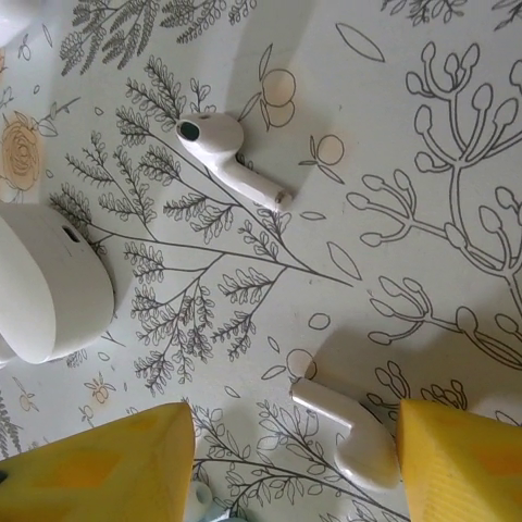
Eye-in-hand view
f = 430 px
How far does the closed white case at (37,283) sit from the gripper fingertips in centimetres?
8.9 cm

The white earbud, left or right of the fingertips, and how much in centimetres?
right 1.3 cm

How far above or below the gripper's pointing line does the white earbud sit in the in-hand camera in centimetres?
down 1.0 cm

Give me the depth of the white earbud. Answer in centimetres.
10.2 cm

